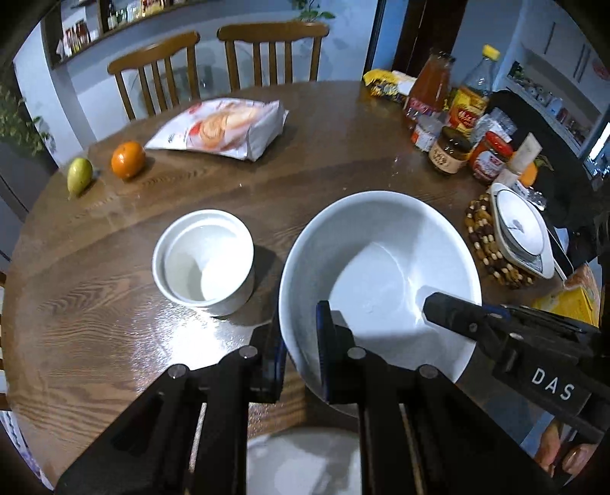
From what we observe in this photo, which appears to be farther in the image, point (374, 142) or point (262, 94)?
point (262, 94)

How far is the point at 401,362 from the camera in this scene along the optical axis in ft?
0.399

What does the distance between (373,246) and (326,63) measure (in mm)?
1460

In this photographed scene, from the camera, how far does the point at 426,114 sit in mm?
340

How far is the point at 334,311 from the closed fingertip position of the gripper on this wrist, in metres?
0.019

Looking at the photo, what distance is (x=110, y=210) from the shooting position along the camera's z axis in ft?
0.835

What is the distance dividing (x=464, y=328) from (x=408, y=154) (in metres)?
0.337

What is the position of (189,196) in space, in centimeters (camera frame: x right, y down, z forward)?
(-15.2, -6.9, 27.2)

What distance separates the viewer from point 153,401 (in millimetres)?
49

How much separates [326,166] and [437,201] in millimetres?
171

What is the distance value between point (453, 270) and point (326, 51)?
147.2 centimetres

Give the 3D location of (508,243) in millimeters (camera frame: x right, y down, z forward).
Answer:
(264, -7, 222)

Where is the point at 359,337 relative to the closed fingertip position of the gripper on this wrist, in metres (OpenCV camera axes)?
(0.033, 0.020, 0.005)

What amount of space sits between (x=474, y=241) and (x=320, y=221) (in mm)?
276

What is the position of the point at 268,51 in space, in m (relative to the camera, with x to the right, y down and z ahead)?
(-0.161, -0.850, 0.725)

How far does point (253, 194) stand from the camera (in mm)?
279

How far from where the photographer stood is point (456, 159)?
11.49 inches

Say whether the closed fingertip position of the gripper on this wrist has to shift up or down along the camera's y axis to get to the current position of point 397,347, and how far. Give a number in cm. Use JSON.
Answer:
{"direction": "down", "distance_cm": 2.7}

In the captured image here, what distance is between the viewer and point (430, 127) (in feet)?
1.055

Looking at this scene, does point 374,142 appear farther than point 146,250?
Yes

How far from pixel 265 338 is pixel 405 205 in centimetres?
9.8

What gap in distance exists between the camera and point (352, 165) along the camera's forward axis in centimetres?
31.8

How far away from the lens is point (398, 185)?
1.007 ft

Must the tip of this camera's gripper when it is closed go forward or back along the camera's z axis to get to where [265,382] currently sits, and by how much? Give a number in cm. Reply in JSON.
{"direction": "back", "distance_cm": 6.2}

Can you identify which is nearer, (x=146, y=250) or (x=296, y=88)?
(x=146, y=250)

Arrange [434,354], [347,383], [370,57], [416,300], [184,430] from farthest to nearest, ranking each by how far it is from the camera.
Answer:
[370,57]
[416,300]
[434,354]
[347,383]
[184,430]

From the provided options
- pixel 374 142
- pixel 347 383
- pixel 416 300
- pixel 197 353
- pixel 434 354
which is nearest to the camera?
pixel 347 383
